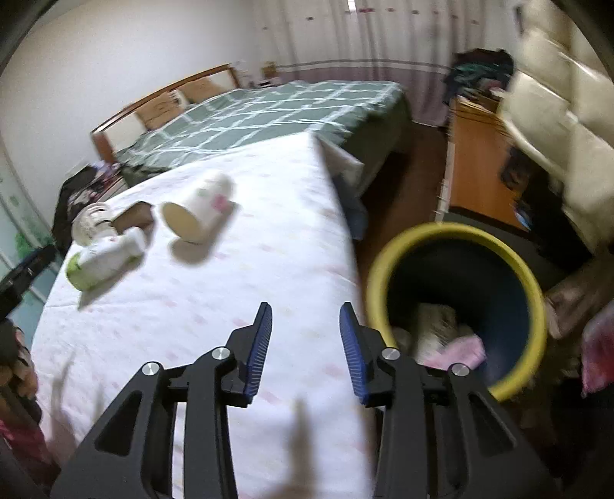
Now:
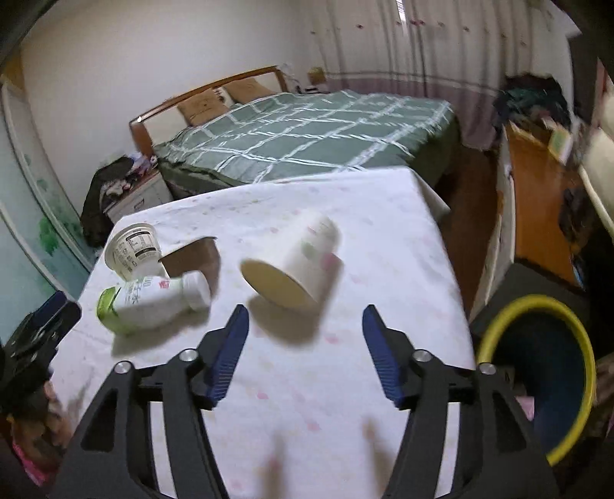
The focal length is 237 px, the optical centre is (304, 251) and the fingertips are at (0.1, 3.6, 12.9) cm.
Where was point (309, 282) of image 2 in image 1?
[203, 215]
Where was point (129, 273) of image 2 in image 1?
[90, 240]
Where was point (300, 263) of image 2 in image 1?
[196, 202]
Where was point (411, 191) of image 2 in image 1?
[305, 148]
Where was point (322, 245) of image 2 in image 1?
[214, 189]
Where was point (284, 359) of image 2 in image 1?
[186, 275]
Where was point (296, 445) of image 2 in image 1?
[188, 337]
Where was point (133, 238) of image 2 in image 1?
[93, 214]
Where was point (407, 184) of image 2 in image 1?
[303, 142]
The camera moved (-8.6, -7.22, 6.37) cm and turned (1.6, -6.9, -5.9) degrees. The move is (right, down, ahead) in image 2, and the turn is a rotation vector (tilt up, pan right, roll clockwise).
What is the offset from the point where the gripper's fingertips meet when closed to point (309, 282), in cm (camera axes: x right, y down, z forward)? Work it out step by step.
Same point in image 1: (203, 215)
Lens distortion: too large to triangulate
Depth ≈ 19.1 cm
Right of the camera = (x − centre x) × depth / focal length = (309 − 304) × 19.1 / 237 = 0.4 cm
Down from the camera = (y − centre y) × depth / focal length = (282 − 251) × 19.1 / 237 = 2.5 cm
From the fingertips = (right, down, depth) − fingertips = (0.4, 2.5, 19.1) − (0.1, 3.6, 12.9) = (0.3, -1.1, 6.2) cm
Between the fingers? no
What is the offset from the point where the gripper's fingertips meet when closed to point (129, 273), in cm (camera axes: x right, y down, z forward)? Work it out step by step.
Same point in image 1: (90, 240)
Lens distortion: too large to triangulate
Depth ≈ 24.7 cm
Right of the camera ≈ -23.1 cm
Down from the camera ≈ 2.9 cm
From the fingertips = (right, down, depth) − fingertips = (-23.1, 2.9, 24.7) − (0.1, 3.6, 12.9) = (-23.2, -0.7, 11.8) cm
Between the fingers? no
